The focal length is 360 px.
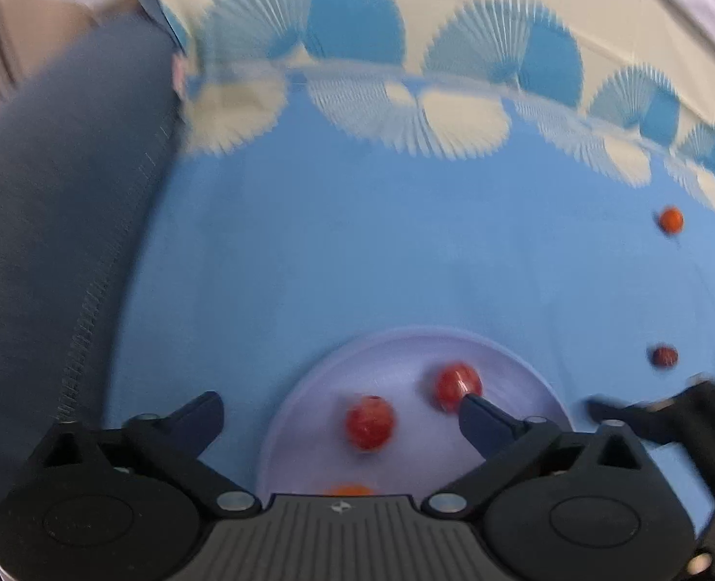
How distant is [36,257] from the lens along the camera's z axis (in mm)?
144

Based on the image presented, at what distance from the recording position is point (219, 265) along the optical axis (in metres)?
0.266

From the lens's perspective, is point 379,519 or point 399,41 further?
point 399,41

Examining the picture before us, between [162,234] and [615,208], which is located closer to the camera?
[162,234]

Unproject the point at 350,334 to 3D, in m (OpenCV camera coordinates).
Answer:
(-0.004, 0.030, 0.245)

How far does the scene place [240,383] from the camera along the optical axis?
0.216 metres

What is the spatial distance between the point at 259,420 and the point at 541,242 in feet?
0.940

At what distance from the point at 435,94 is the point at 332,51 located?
146mm

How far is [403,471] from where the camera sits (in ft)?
0.627

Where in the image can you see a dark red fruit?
(665, 356)

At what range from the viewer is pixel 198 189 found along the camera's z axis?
12.30 inches

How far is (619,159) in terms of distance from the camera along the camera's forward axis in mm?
421

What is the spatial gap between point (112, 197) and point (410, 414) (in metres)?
0.269

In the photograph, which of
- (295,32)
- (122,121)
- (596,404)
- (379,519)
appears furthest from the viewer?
(295,32)

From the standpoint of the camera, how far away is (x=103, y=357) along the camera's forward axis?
0.194 metres

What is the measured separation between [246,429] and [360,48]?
1.432 feet

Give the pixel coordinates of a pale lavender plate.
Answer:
[403, 354]

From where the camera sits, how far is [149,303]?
0.232m

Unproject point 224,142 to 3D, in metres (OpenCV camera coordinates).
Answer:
(-0.148, -0.168, 0.362)

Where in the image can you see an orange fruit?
[671,219]
